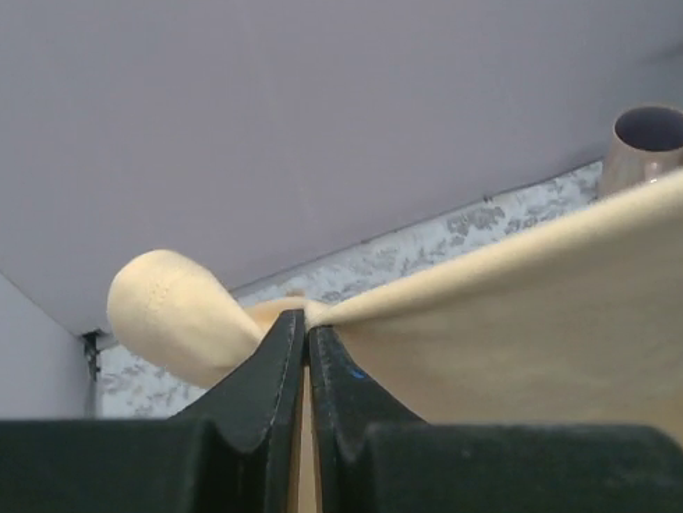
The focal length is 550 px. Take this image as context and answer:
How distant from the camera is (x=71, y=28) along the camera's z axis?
1.586 feet

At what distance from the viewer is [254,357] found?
107 mm

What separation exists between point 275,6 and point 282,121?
12.8 centimetres

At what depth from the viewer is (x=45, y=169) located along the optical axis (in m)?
0.57

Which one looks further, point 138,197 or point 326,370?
point 138,197

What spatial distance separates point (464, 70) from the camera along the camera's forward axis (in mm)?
638

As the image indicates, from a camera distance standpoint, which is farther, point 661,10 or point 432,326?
point 661,10

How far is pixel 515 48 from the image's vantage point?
63.7 centimetres

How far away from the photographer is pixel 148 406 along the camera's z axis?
0.67 m

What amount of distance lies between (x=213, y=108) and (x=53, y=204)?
216 mm

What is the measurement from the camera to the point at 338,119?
635 mm

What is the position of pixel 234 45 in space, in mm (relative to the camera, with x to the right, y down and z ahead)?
(-107, -211, 540)

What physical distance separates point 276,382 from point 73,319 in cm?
74.0

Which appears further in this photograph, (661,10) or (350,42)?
(661,10)

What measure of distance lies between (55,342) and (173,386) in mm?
181

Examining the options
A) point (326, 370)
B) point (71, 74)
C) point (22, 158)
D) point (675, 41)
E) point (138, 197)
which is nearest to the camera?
point (326, 370)

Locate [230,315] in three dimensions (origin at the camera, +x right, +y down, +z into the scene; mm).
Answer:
(-32, 17, 154)

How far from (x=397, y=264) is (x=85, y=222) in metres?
0.40

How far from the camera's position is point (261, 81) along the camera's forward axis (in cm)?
57.5

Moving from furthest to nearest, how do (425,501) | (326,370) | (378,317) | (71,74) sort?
(71,74) → (378,317) → (326,370) → (425,501)

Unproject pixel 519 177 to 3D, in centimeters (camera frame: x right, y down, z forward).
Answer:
(25.0, -11.1, 78.6)

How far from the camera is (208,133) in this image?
1.966ft

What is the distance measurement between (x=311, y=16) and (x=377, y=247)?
32.3 centimetres
